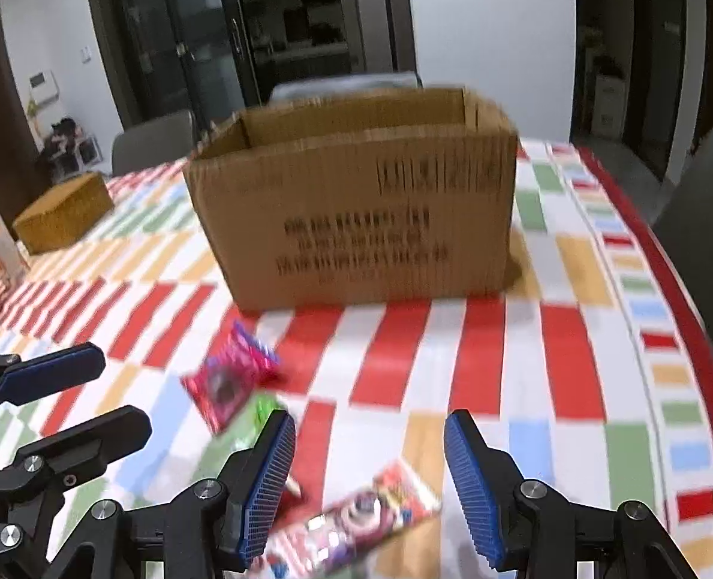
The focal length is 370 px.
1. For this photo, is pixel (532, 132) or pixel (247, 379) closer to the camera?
pixel (247, 379)
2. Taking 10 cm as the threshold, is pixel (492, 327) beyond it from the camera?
Yes
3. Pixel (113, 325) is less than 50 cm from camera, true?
Yes
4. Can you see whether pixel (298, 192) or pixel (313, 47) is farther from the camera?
pixel (313, 47)
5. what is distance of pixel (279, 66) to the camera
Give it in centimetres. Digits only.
304.1
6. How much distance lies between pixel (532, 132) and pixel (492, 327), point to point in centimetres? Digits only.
127.4
